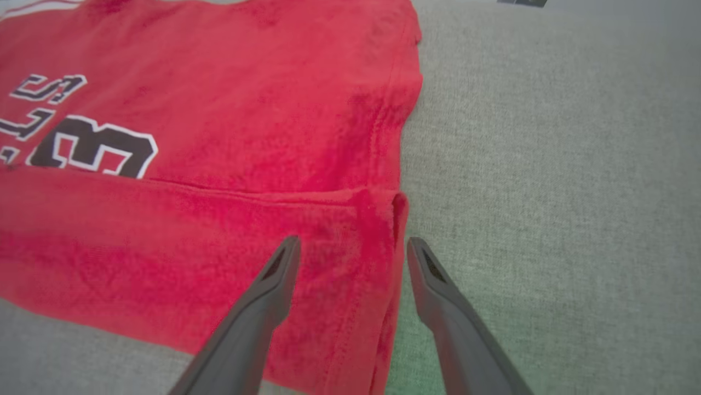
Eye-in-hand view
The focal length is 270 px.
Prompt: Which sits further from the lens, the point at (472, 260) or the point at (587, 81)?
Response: The point at (587, 81)

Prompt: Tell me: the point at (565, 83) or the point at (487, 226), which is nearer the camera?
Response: The point at (487, 226)

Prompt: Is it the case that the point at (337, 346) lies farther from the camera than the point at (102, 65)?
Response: No

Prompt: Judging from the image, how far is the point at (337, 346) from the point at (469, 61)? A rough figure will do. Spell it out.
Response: One hundred ninety-five millimetres

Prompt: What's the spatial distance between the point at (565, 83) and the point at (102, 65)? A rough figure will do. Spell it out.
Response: Three hundred seventeen millimetres

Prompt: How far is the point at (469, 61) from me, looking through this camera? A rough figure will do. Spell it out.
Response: One hundred eighty-one millimetres

